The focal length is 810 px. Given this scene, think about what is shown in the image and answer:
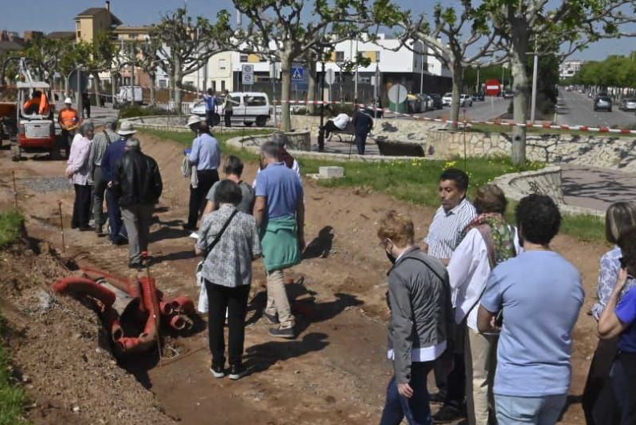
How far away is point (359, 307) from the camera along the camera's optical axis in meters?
9.44

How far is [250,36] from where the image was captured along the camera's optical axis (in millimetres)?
43958

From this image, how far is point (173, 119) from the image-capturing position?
38067 mm

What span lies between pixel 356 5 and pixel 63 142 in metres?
15.1

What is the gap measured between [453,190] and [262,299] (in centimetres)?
401

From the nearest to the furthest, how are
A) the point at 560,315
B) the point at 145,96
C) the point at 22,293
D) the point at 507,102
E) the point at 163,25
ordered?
the point at 560,315 → the point at 22,293 → the point at 163,25 → the point at 145,96 → the point at 507,102

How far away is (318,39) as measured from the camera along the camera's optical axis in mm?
35160

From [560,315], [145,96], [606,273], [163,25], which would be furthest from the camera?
[145,96]

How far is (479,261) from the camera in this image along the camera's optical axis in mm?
5449

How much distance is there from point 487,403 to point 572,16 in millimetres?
14214

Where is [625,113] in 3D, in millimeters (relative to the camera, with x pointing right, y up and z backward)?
(23449, 7481, -62083)

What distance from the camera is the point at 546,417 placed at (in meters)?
4.06

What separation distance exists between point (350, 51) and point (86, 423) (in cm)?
7764

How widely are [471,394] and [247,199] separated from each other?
3.85m

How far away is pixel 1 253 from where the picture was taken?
8121 millimetres

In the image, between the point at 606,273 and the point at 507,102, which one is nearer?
the point at 606,273

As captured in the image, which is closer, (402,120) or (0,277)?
(0,277)

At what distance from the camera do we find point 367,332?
852cm

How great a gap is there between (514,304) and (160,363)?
4.45 m

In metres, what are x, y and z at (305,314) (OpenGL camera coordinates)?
(-0.13, -1.14, -9.01)

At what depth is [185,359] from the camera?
7.67m

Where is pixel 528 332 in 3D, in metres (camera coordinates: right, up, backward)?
(1.04, -0.59, -3.98)

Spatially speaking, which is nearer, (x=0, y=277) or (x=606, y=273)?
(x=606, y=273)
